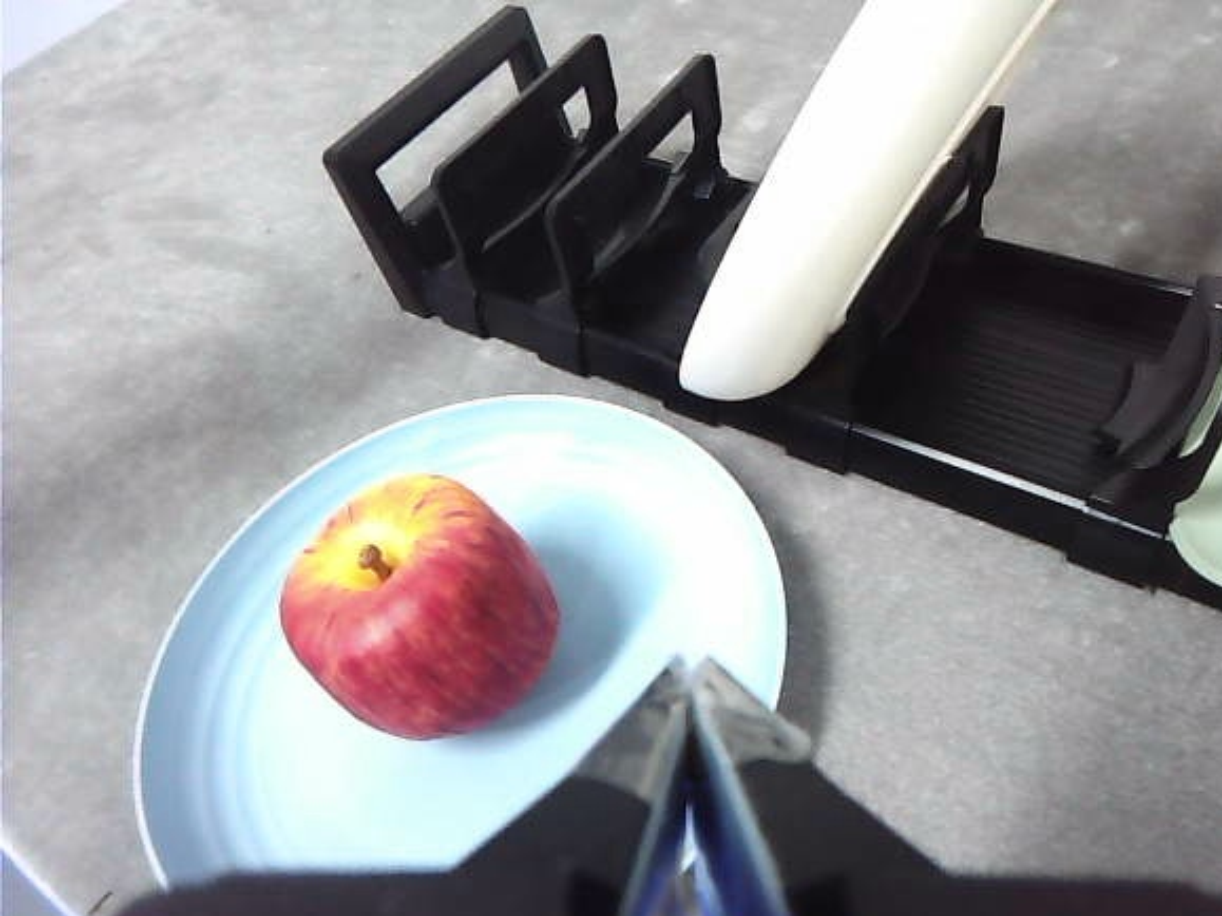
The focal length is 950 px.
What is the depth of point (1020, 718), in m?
0.273
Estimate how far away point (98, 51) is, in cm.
64.1
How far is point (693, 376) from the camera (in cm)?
26.6
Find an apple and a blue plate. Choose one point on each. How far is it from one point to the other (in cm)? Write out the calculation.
Apple: at (418, 604), depth ≈ 24.4 cm
Blue plate: at (636, 528), depth ≈ 32.9 cm
Offset in the image plane ≈ 5.4 cm
Depth offset = 32.9 − 24.4 = 8.5 cm
Distance = √(offset in the image plane² + depth offset²) = √(5.4² + 8.5²) = 10.1 cm
